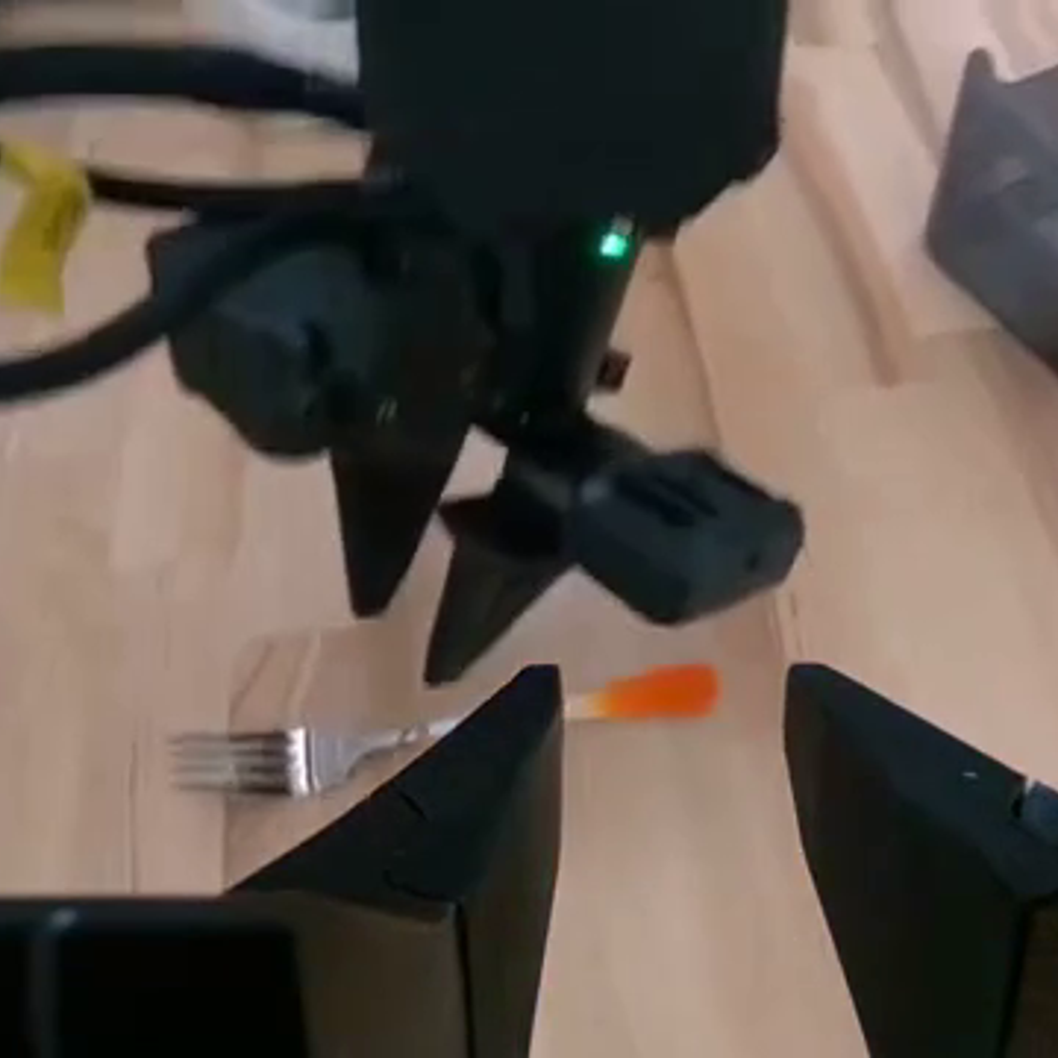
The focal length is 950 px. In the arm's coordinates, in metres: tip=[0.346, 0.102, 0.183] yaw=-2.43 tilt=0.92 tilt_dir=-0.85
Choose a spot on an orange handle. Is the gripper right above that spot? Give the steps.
Orange handle: at (653, 697)
Spot straight below the gripper: (637, 960)
Offset right in the image ≈ 0.007 m
Offset up in the image ≈ 0.080 m
Image right, in the arm's axes = (cos(yaw), sin(yaw)) = (cos(-2.43), sin(-2.43)) = (-0.757, -0.653)
Image up, in the arm's axes = (-sin(yaw), cos(yaw)) = (0.653, -0.757)
Move = offset right × image right + offset up × image up = 0.007 × (-0.757, -0.653) + 0.080 × (0.653, -0.757) = (0.047, -0.065) m
New position = tip + move = (0.346, 0.102) + (0.047, -0.065) = (0.393, 0.037) m
Length of the move = √(0.047² + (-0.065)²) = 0.080 m
Lined up (within 0.02 m)? 0.080 ≥ 0.02, so no
